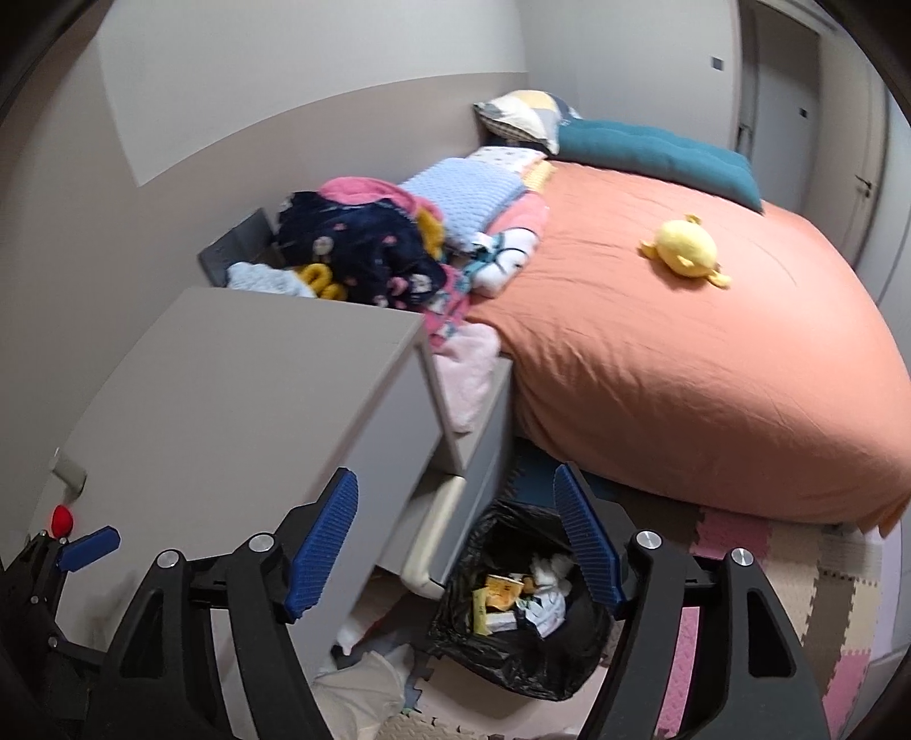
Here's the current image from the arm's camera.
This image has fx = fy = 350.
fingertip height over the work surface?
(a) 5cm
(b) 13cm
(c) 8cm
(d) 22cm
(c) 8cm
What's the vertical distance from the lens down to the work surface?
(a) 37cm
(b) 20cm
(b) 20cm
